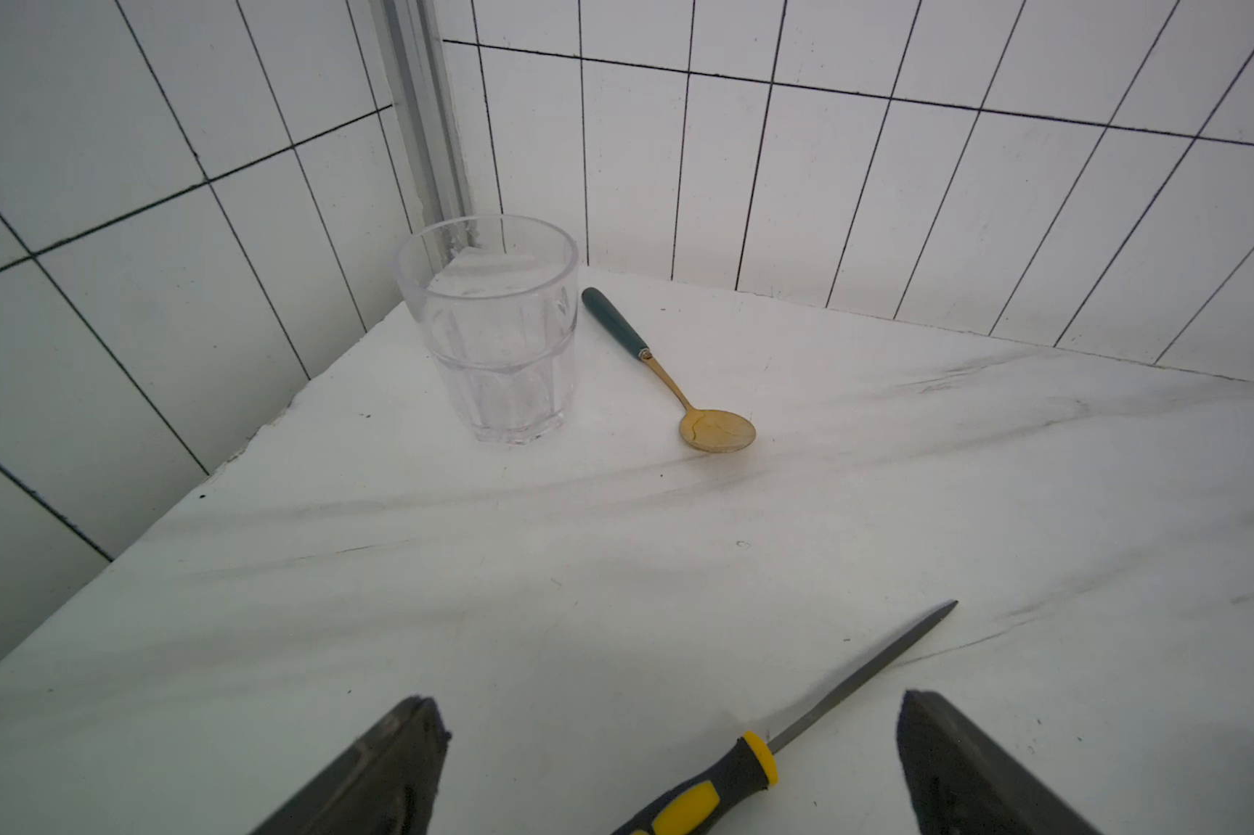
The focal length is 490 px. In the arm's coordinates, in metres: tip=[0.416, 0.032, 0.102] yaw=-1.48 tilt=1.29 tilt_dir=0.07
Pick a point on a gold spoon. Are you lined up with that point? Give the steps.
Gold spoon: pixel (715, 430)
Going straight down, the gripper lands at: (630, 815)
Gap right in the picture ≈ 0.043 m
Gap up in the picture ≈ 0.165 m
Picture right, in the arm's axes = (cos(yaw), sin(yaw)) = (cos(-1.48), sin(-1.48)) = (0.091, -0.996)
Picture up, in the arm's axes = (-sin(yaw), cos(yaw)) = (0.996, 0.091)
Move = gap right × picture right + gap up × picture up = 0.043 × (0.091, -0.996) + 0.165 × (0.996, 0.091) = (0.168, -0.028) m
Goal = tip + move = (0.416, 0.032) + (0.168, -0.028) = (0.584, 0.004) m
Length of the move = √(0.168² + (-0.028)²) = 0.170 m
Lined up (within 0.02 m)? 0.170 ≥ 0.02, so no
